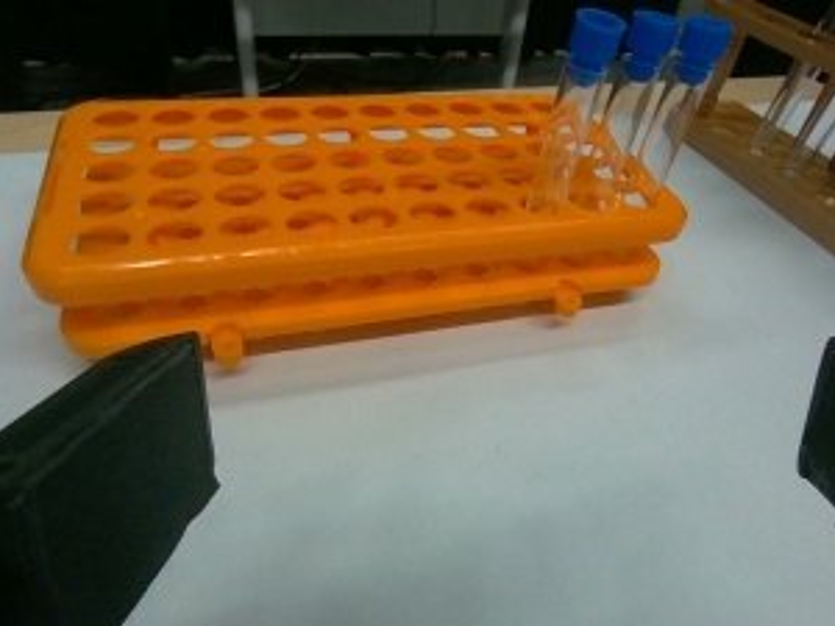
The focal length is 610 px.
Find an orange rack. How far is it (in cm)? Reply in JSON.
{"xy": [249, 218], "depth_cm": 21.2}
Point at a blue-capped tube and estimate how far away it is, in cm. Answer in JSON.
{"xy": [597, 31], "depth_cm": 18.6}
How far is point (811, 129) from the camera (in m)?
0.38
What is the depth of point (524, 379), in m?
0.24
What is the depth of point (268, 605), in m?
0.16
